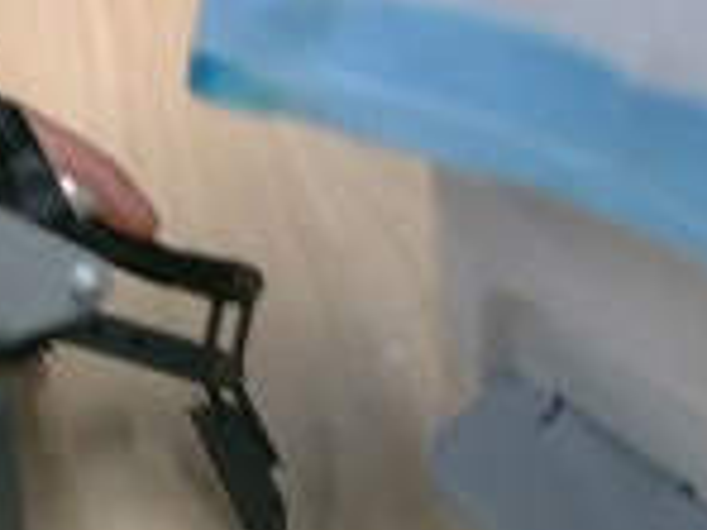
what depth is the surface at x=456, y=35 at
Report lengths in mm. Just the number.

145

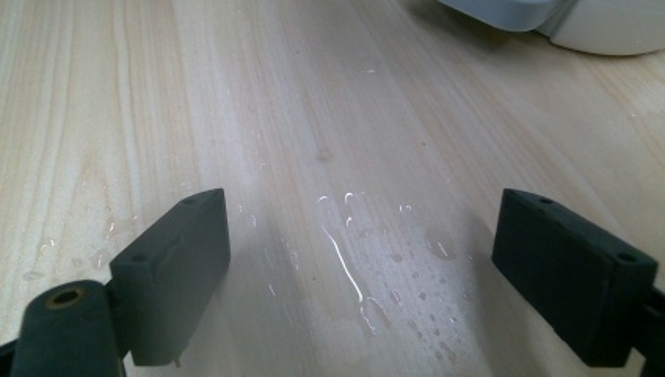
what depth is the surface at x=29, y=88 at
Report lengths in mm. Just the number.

136

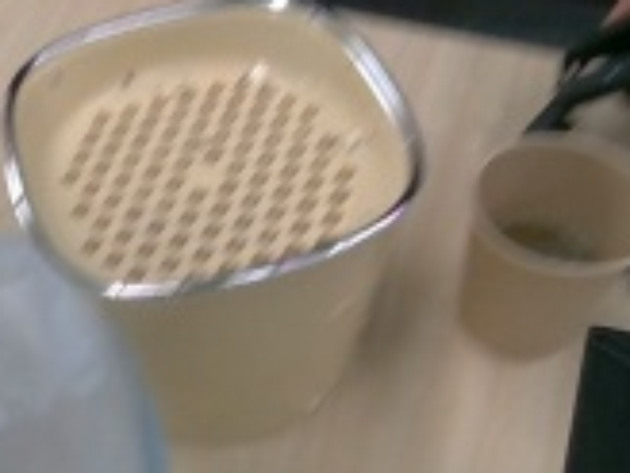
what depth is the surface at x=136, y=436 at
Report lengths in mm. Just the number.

168

